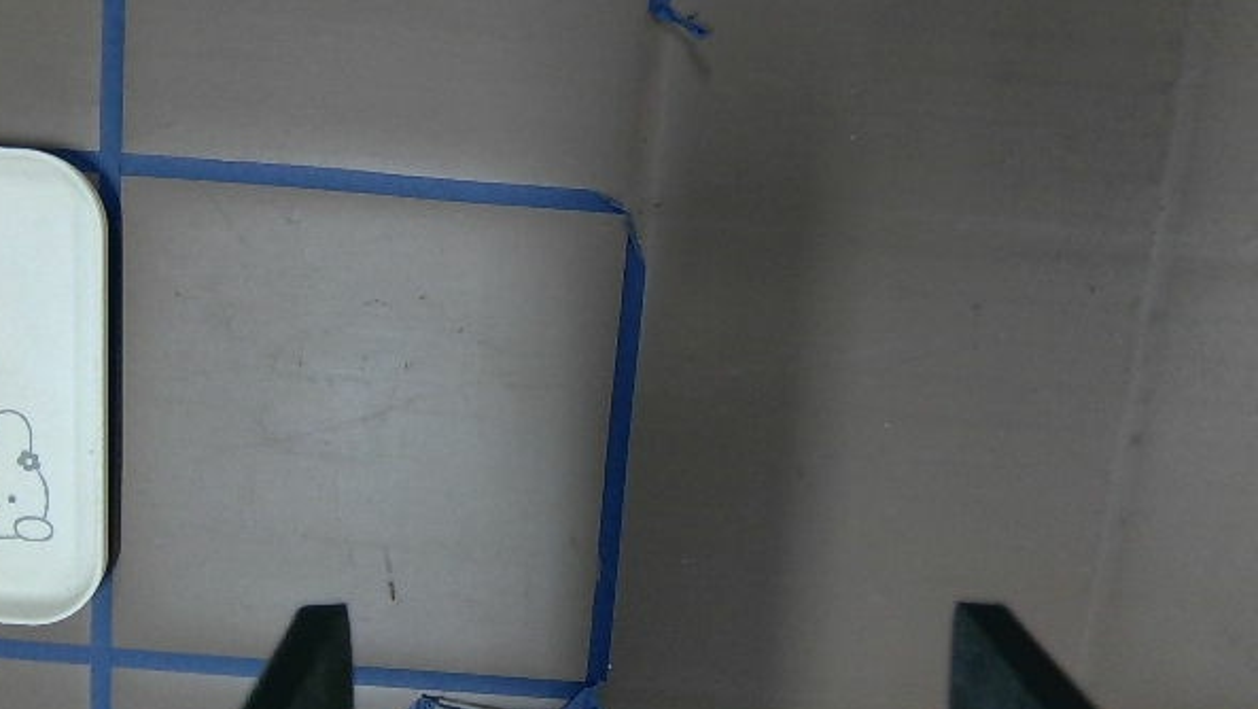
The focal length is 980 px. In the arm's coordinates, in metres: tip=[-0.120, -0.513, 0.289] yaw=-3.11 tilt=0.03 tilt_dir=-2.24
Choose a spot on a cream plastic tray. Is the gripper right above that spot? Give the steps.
Cream plastic tray: at (1, 223)
Going straight down, the gripper lands at: (604, 334)
Gap right in the picture ≈ -0.273 m
Gap up in the picture ≈ 0.059 m
Picture right, in the arm's axes = (cos(yaw), sin(yaw)) = (cos(-3.11), sin(-3.11)) = (-1.000, -0.032)
Picture up, in the arm's axes = (-sin(yaw), cos(yaw)) = (0.032, -1.000)
Move = gap right × picture right + gap up × picture up = -0.273 × (-1.000, -0.032) + 0.059 × (0.032, -1.000) = (0.275, -0.050) m
New position = tip + move = (-0.120, -0.513) + (0.275, -0.050) = (0.155, -0.563) m
Distance to move = √(0.275² + (-0.050)²) = 0.280 m
Lined up (within 0.02 m)? 0.280 ≥ 0.02, so no
